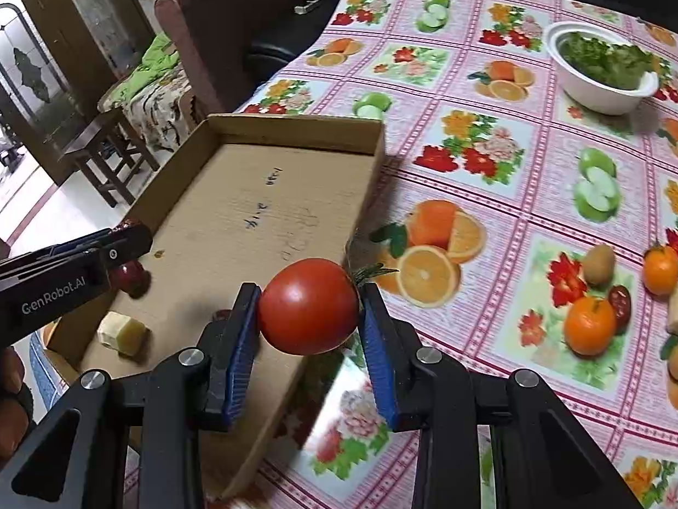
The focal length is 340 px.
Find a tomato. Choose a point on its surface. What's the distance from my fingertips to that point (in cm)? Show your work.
Where the fingertips would meet: at (309, 298), depth ~ 12.9 cm
Tomato: at (310, 305), depth ~ 10.1 cm
Ahead = object depth - fingertip depth = 10.1 - 12.9 = -2.8 cm
Right of the fingertips ~ 0.0 cm
Down from the fingertips ~ -0.6 cm
Total distance = sqrt(ahead**2 + right**2 + down**2) = sqrt((-2.8)**2 + 0.0**2 + (-0.6)**2) = 2.9 cm
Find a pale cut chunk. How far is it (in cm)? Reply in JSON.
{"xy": [124, 334], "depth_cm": 21.2}
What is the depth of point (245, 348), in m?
0.085
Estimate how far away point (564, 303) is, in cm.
16.7
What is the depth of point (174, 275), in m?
0.268
